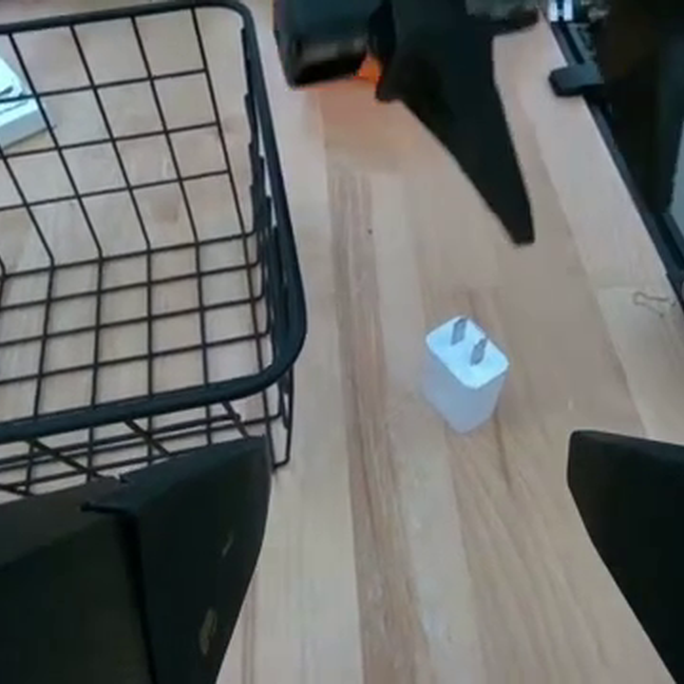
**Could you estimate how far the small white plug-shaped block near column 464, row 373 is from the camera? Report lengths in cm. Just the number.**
26.0

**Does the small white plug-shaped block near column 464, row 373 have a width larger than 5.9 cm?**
no

